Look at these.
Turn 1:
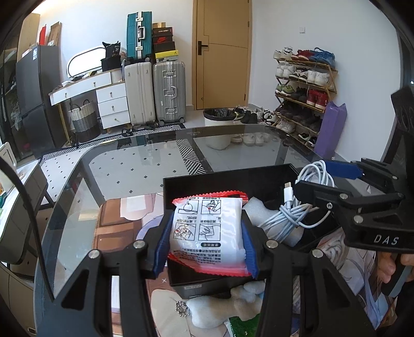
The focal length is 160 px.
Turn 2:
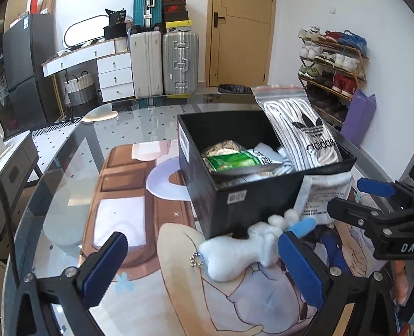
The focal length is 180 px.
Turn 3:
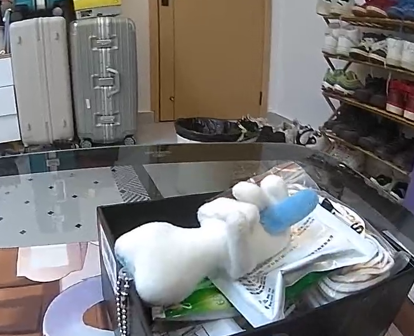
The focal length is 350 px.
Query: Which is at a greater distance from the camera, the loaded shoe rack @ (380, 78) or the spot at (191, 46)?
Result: The spot at (191, 46)
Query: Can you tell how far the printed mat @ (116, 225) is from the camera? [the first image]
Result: ~7.8 inches
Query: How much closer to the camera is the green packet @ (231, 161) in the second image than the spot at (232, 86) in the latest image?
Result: 96.4 inches
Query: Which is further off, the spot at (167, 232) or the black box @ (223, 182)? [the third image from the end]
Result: The black box @ (223, 182)
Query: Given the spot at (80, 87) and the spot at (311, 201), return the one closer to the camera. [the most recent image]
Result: The spot at (311, 201)
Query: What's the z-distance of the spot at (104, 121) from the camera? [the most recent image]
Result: ~70.6 inches
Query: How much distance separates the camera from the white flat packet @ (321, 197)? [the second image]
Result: ~5.6 inches
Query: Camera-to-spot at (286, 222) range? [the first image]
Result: ~5.3 inches
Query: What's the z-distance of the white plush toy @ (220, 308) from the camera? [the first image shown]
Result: ~4.1 inches
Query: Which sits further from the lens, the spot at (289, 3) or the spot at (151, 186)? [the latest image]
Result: The spot at (289, 3)
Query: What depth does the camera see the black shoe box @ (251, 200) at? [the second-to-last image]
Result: ~4.8 inches
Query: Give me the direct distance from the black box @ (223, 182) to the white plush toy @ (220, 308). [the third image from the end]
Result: ~5.6 inches
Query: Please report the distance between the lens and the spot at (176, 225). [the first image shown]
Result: ~4.0 inches
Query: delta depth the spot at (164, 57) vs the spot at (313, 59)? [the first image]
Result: ~19.5 inches
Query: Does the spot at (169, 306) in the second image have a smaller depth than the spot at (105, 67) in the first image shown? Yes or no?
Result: Yes
